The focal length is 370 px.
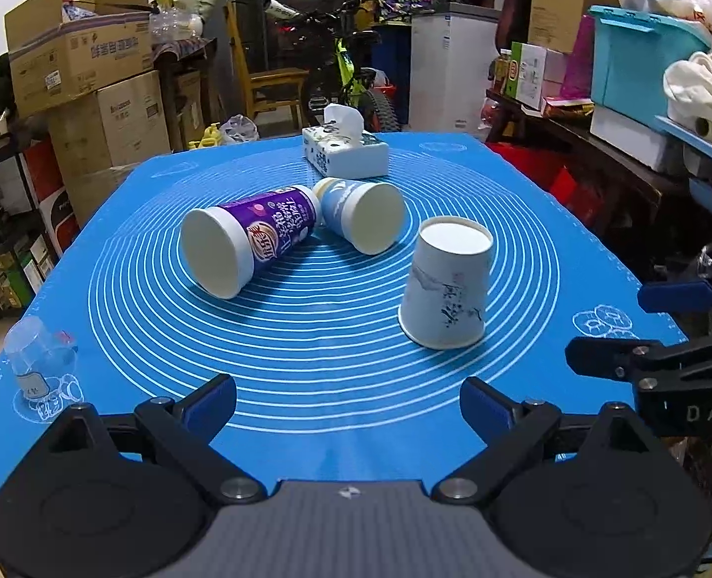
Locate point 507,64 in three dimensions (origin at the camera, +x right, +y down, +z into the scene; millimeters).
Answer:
(552, -810, 1086)

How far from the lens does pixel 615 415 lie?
0.076 m

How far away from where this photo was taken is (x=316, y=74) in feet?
5.267

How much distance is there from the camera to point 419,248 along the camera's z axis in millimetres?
245

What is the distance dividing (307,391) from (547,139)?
130.8cm

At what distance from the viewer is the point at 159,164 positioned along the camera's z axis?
0.616 meters

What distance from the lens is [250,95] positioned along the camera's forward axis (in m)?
1.880

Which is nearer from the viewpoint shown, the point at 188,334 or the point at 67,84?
the point at 188,334

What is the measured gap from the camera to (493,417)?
0.365 ft

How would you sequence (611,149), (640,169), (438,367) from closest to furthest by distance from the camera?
(438,367), (640,169), (611,149)

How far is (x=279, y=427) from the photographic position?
21.8cm

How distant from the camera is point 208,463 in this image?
0.066m

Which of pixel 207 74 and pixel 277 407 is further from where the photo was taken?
pixel 207 74

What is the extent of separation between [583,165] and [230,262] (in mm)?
1060

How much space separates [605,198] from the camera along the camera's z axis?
73.8 cm

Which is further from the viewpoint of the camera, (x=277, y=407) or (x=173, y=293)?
(x=173, y=293)

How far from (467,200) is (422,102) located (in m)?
1.620

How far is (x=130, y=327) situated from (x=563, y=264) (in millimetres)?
428

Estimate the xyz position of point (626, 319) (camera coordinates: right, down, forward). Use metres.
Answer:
(0.257, 0.029, 0.284)

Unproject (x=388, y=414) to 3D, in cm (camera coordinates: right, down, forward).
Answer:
(2.1, 7.9, 22.6)

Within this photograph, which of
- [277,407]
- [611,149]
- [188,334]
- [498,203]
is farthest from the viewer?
[611,149]

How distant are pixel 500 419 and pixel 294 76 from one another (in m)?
2.267

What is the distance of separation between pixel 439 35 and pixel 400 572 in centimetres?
182.1
